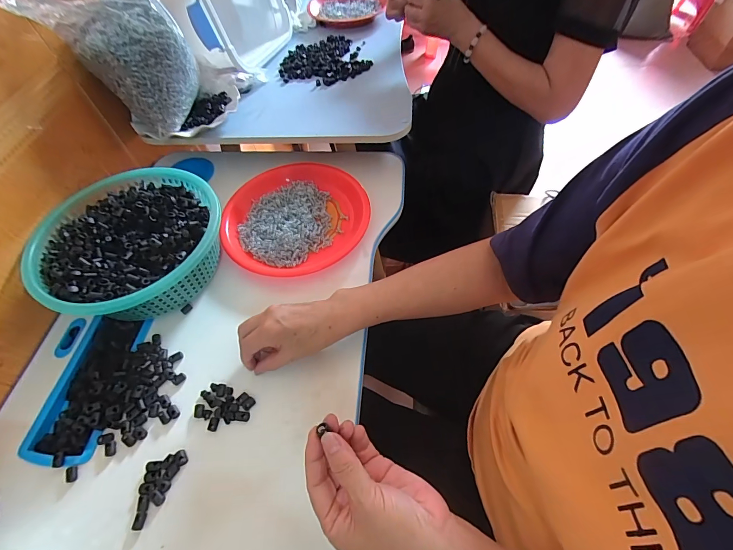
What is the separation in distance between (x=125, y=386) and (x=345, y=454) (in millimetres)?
320

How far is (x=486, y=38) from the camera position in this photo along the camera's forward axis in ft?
2.14

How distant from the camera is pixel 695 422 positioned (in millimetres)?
169

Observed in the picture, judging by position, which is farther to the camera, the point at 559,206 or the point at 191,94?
the point at 191,94

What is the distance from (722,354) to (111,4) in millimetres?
770

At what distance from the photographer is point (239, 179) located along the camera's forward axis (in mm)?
684

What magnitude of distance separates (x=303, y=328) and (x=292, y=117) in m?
0.45

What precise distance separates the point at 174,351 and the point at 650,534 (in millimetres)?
484

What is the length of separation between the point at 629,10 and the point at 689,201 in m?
0.58

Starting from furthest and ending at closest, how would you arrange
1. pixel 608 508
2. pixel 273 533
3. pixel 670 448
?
pixel 273 533 > pixel 608 508 > pixel 670 448

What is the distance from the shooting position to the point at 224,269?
0.51 metres

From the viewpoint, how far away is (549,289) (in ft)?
1.22

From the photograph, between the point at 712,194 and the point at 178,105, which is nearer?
the point at 712,194

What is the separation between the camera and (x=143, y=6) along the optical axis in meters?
0.52

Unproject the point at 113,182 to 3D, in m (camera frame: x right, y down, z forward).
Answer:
(-0.389, -0.142, 0.525)

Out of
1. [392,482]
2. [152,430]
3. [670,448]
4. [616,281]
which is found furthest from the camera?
[152,430]

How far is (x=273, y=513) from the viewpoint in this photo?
354 mm

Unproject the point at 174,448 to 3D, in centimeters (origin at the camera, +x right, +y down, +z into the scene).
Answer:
(-21.5, 19.4, 38.4)

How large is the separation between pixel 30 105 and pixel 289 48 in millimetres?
524

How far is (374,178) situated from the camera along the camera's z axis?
67.3cm

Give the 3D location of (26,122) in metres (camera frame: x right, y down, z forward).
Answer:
(-0.470, -0.211, 0.473)

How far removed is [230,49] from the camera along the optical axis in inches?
26.04

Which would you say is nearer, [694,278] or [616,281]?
[694,278]
